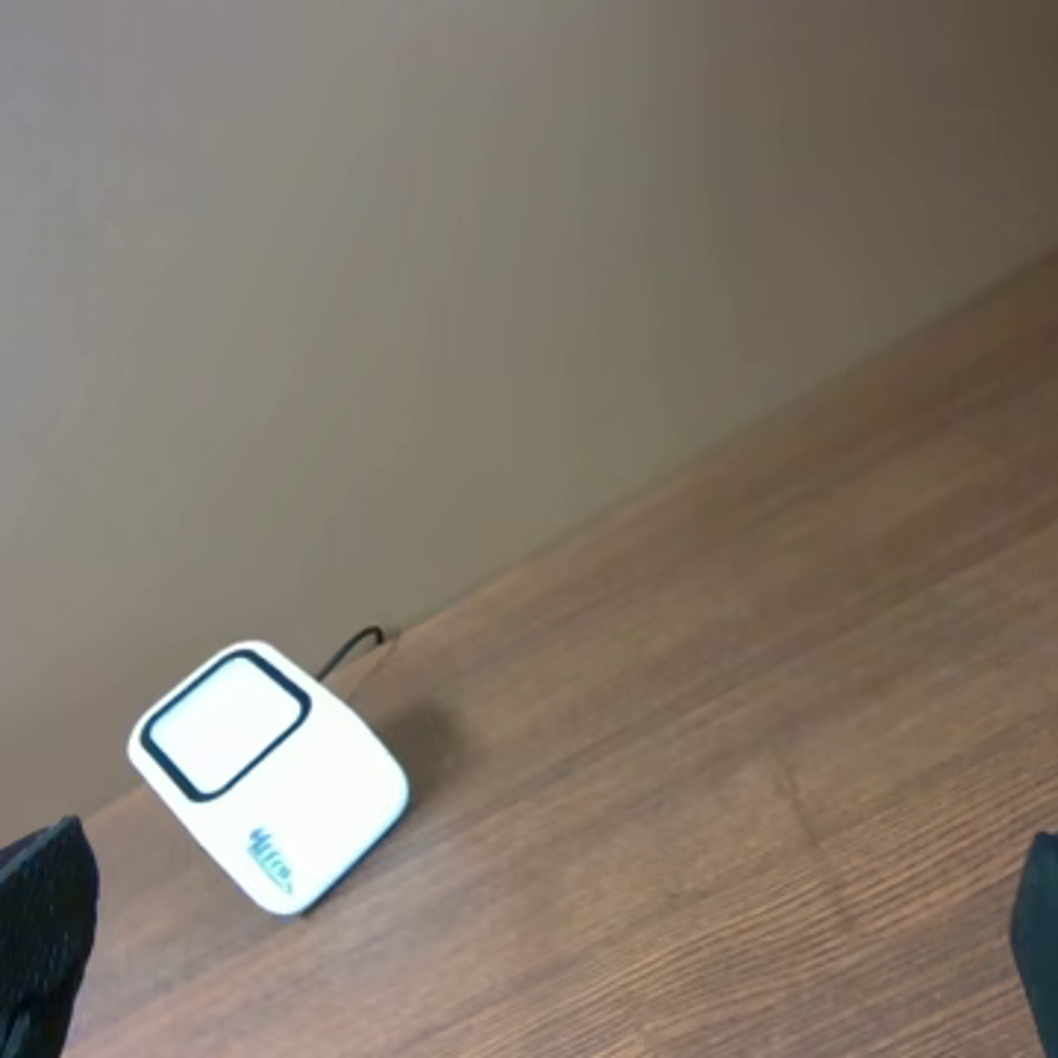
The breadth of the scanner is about 87 millimeters.
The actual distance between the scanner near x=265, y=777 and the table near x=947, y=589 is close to 313 millimeters.
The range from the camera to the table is 397 millimeters.
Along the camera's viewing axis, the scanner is 438 millimeters out.
